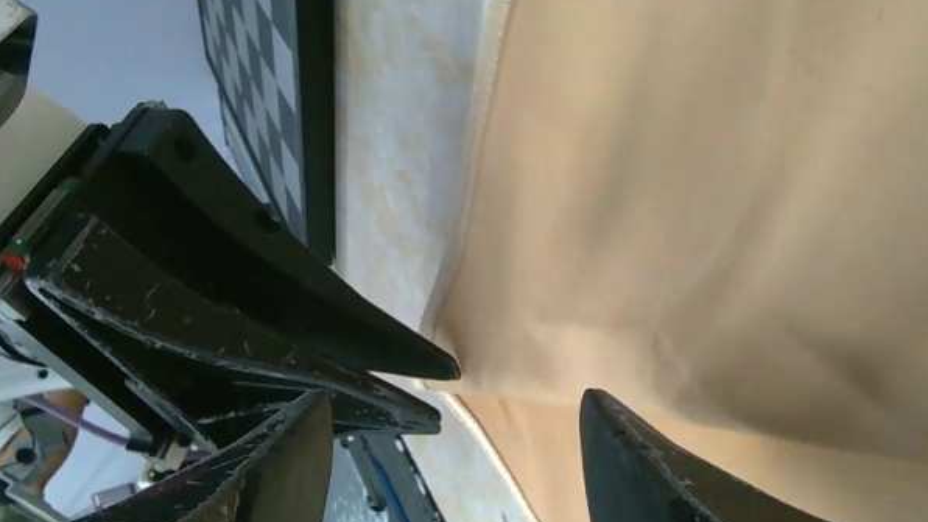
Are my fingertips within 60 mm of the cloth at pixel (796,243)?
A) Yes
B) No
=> B
